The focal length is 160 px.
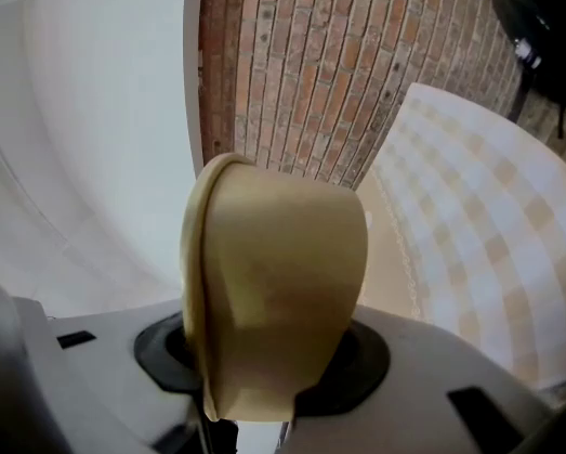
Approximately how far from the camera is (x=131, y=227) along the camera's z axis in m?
1.185

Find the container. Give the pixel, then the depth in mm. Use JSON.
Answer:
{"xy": [276, 294], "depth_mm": 62}

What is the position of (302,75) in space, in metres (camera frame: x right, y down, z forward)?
(0.086, -0.533, 0.449)

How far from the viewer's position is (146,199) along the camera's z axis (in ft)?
2.799

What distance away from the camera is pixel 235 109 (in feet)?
1.849

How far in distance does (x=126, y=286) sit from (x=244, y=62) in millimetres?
3333

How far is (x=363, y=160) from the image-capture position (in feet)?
2.190

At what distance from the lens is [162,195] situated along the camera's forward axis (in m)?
0.801

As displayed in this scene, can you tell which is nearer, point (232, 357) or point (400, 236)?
point (232, 357)

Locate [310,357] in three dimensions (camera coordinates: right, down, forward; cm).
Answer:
(1.5, 6.3, 7.0)

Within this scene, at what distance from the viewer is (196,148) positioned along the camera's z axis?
24.15 inches

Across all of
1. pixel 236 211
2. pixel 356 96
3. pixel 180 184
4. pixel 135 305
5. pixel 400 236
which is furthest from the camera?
pixel 135 305

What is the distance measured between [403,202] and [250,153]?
25.07 inches

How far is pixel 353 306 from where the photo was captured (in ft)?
0.220

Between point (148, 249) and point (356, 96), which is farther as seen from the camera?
point (148, 249)

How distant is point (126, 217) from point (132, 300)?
2133mm

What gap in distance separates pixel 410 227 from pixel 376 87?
51.4cm

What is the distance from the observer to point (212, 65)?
0.423 m
